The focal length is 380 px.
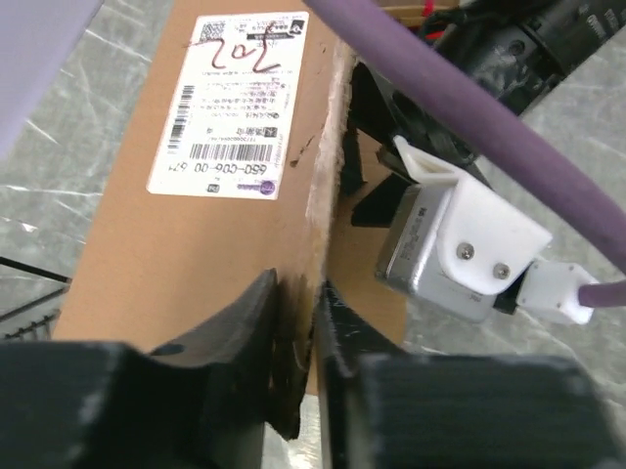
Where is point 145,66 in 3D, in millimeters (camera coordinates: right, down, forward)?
(-208, -213, 474)

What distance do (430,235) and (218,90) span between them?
13.8cm

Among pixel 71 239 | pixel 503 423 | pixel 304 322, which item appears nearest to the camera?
pixel 503 423

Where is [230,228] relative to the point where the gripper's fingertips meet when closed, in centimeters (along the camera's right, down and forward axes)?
(-3.1, -2.2, 2.6)

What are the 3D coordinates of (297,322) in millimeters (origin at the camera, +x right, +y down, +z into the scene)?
(-4, 27, 119)

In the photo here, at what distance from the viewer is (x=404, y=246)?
138 mm

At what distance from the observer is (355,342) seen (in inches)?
3.20

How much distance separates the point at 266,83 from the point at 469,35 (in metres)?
0.097

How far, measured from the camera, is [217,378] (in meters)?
0.054

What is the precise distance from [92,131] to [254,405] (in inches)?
18.47

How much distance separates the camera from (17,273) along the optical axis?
15.59 inches

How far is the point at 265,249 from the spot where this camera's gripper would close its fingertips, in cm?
2.6

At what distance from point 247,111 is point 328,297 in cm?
11.9

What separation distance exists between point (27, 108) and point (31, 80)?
3.7 cm

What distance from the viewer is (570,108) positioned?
0.367 metres

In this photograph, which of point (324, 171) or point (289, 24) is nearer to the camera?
point (324, 171)

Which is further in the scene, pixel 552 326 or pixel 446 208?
pixel 552 326

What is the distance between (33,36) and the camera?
46.9 centimetres

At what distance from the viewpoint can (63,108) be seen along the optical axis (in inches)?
18.49

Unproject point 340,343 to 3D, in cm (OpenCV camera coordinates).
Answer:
(0.6, 2.3, 8.1)

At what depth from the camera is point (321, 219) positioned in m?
0.124

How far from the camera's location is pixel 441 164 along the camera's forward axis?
0.138 metres

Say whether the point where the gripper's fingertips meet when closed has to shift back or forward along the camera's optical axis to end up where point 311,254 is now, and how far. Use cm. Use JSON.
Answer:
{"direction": "back", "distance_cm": 2.7}

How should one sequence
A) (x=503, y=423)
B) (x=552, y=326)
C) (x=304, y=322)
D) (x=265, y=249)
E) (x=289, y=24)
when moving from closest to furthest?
1. (x=503, y=423)
2. (x=304, y=322)
3. (x=265, y=249)
4. (x=289, y=24)
5. (x=552, y=326)

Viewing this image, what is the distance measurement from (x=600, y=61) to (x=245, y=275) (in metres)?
0.429

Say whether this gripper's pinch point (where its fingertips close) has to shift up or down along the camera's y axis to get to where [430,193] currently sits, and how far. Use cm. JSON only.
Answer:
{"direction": "up", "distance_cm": 3.3}

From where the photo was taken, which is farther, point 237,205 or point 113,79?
point 113,79
